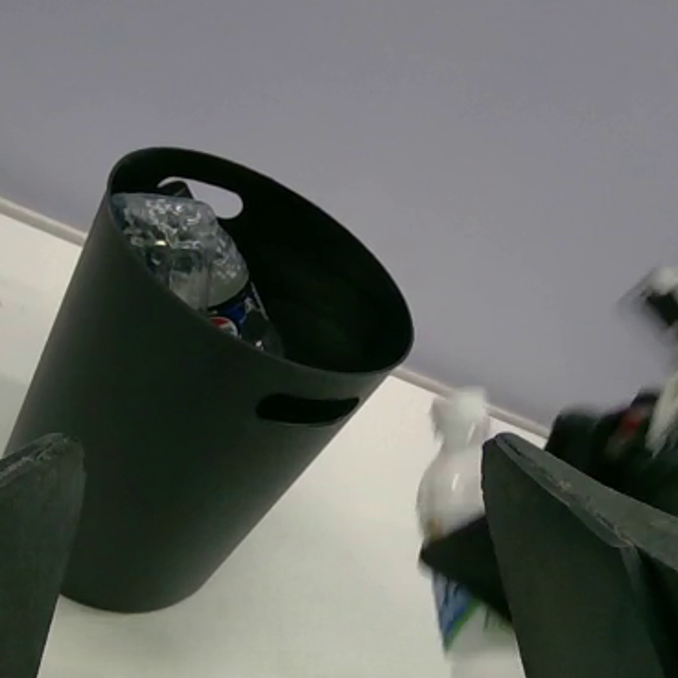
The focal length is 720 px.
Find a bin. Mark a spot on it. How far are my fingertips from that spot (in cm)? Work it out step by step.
Where the fingertips would meet: at (282, 444), depth ≈ 14.9 cm
Bin: at (198, 424), depth ≈ 36.1 cm
Forward = object depth - fingertip depth = 36.1 - 14.9 = 21.2 cm
Right of the fingertips ≈ -5.1 cm
Down from the fingertips ≈ 1.3 cm
Straight-line distance = sqrt(forward^2 + right^2 + down^2) = sqrt(21.2^2 + (-5.1)^2 + 1.3^2) = 21.8 cm
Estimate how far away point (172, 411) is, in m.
0.359
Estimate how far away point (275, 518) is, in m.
0.617
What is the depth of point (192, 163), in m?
0.451
